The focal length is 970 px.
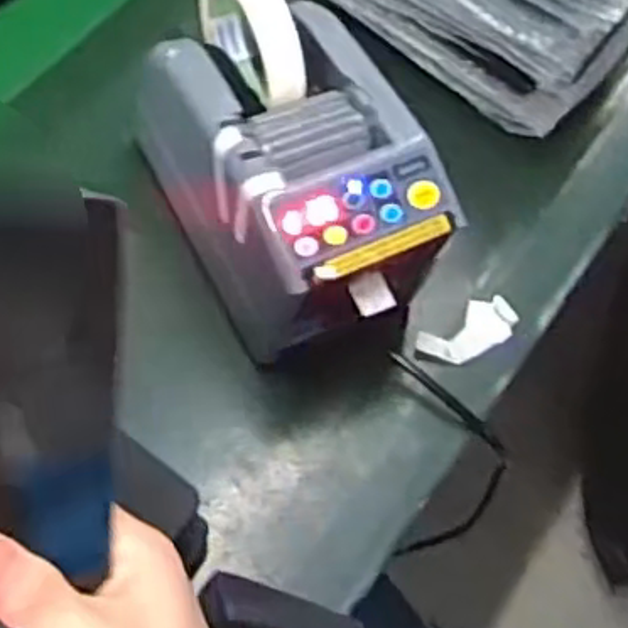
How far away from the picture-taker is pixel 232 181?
51.3 centimetres

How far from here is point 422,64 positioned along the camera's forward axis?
70.8 cm

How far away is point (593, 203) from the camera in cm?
67.8

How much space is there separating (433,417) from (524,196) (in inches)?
7.42

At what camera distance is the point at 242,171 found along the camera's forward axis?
505mm

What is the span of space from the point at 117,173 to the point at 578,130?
33.8cm

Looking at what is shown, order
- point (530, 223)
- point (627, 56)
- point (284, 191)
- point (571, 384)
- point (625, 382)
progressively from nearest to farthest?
point (284, 191)
point (530, 223)
point (627, 56)
point (625, 382)
point (571, 384)

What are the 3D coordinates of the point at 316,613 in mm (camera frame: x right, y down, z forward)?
(1, 126, 410)

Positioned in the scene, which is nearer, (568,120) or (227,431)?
(227,431)

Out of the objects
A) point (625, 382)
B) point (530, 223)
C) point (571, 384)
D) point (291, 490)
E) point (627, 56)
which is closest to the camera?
point (291, 490)

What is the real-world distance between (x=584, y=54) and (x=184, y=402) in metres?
0.35

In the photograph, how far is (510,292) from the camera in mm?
638

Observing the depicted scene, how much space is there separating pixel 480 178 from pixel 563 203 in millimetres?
60

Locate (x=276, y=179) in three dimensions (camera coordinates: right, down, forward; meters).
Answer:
(-0.020, -0.069, 0.500)

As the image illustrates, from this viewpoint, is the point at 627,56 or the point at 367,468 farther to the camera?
the point at 627,56

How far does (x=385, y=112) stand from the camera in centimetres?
53.1

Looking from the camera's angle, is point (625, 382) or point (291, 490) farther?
point (625, 382)

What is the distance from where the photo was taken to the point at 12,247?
65.3 cm

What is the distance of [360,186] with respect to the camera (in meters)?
0.51

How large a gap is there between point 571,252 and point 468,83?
5.73 inches

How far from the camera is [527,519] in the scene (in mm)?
1475

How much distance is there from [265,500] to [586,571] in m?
0.86

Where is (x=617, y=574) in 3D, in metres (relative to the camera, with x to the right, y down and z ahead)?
(0.392, 0.337, 1.264)
